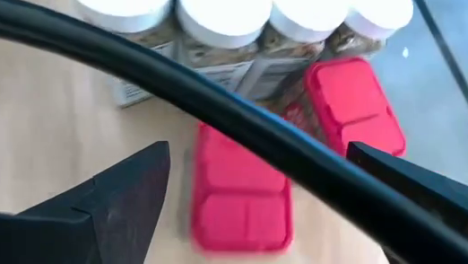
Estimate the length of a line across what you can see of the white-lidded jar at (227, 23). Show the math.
Physical span ≈ 4.0 cm
Edge pixels: (177, 6), (258, 34)
Span in the image = √((258 - 177)² + (34 - 6)²) = 86 px
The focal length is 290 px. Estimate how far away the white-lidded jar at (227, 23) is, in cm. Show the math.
Depth = focal length × physical span / span in the image = 290 × 4.0 / 86 = 13.5 cm
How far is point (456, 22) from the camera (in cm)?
172.3
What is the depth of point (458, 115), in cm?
147.4
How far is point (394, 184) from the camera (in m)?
0.078
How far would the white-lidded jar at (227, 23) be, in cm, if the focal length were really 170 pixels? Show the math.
Depth = focal length × physical span / span in the image = 170 × 4.0 / 86 = 7.9 cm
